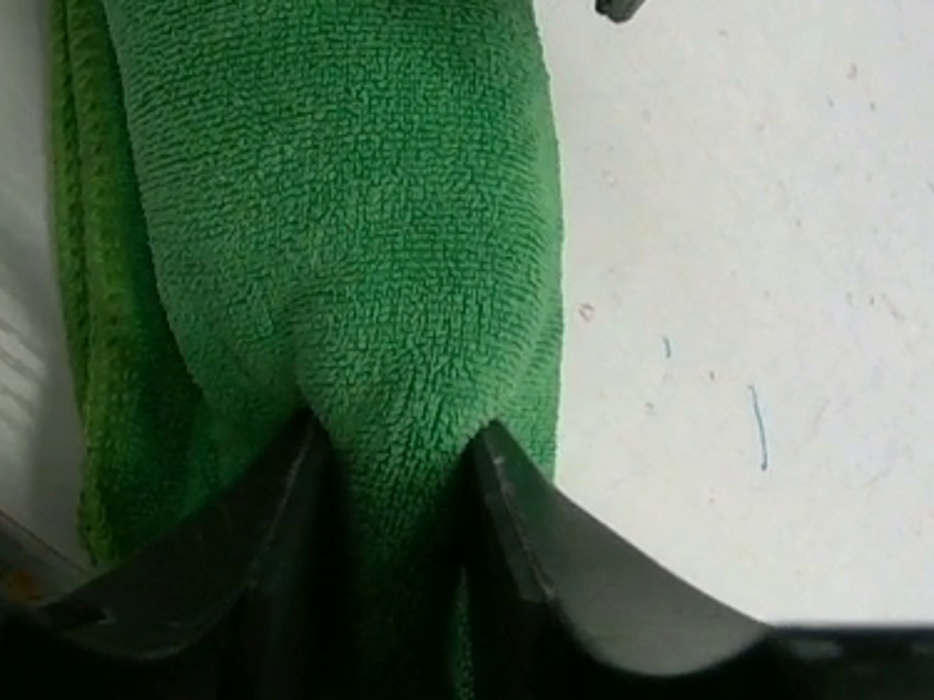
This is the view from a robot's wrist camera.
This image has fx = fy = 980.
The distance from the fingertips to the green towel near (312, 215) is 4 cm.
